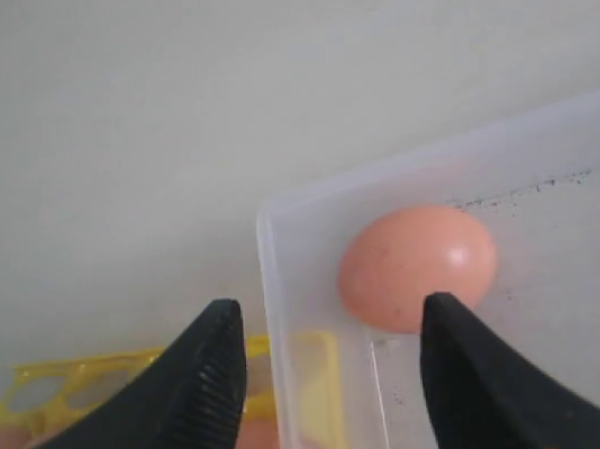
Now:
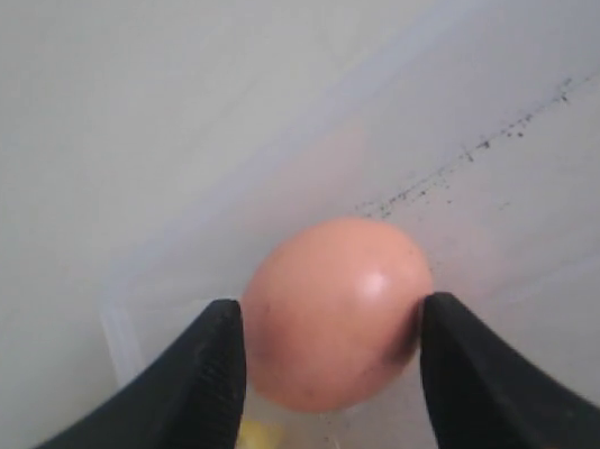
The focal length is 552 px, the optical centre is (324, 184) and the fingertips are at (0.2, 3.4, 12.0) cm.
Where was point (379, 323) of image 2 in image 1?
[455, 283]
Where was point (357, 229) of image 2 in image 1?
[445, 217]
